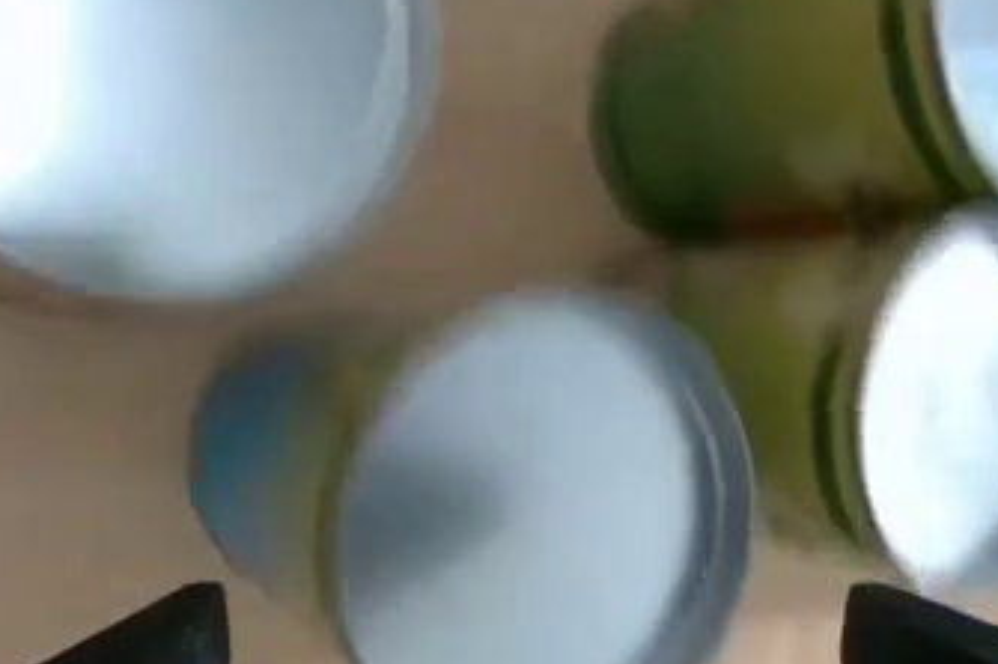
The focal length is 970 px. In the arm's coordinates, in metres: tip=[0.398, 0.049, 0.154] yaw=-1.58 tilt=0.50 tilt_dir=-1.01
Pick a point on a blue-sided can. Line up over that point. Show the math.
Blue-sided can: pixel (513, 519)
Going straight down, the gripper lands at: (443, 565)
Gap right in the image ≈ 0.012 m
Gap up in the image ≈ 0.006 m
Image right, in the arm's axes = (cos(yaw), sin(yaw)) = (cos(-1.58), sin(-1.58)) = (-0.009, -1.000)
Image up, in the arm's axes = (-sin(yaw), cos(yaw)) = (1.000, -0.009)
Move = gap right × image right + gap up × image up = 0.012 × (-0.009, -1.000) + 0.006 × (1.000, -0.009) = (0.006, -0.012) m
Target = tip + move = (0.398, 0.049) + (0.006, -0.012) = (0.404, 0.037) m
Length of the move = √(0.006² + (-0.012)²) = 0.013 m
Lined up already (within 0.02 m)? 0.013 < 0.02, so yes
